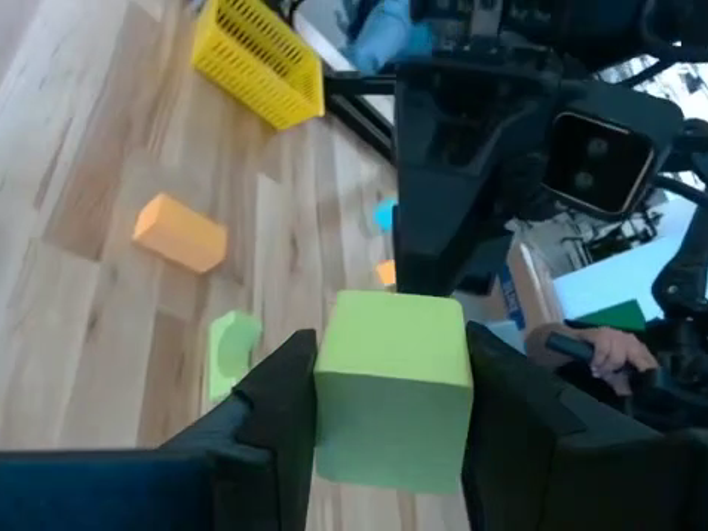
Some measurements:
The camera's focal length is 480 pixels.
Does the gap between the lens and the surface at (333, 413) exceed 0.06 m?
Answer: Yep
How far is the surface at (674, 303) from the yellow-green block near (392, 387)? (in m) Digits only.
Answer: 0.770
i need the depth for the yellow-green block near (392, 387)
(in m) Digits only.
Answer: 0.090
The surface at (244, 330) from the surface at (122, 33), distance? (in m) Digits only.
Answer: 0.294
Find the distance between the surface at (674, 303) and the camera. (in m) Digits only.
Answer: 0.706
